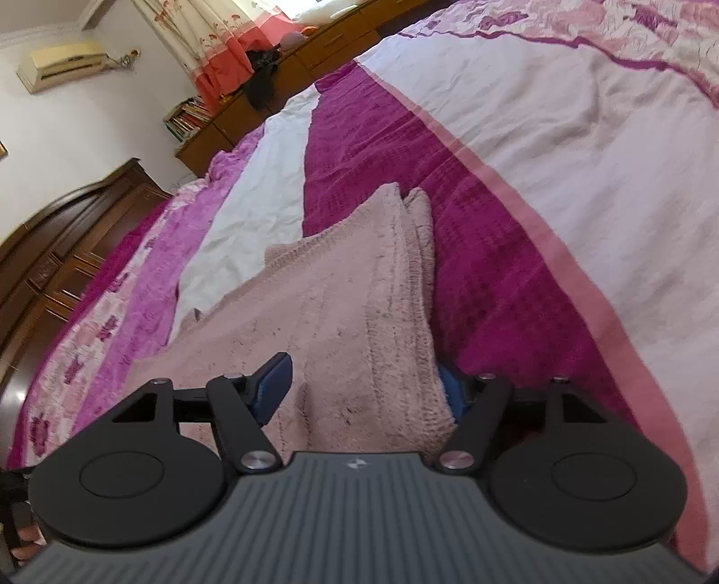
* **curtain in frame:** Yep.
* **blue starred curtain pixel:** Can't see any blue starred curtain.
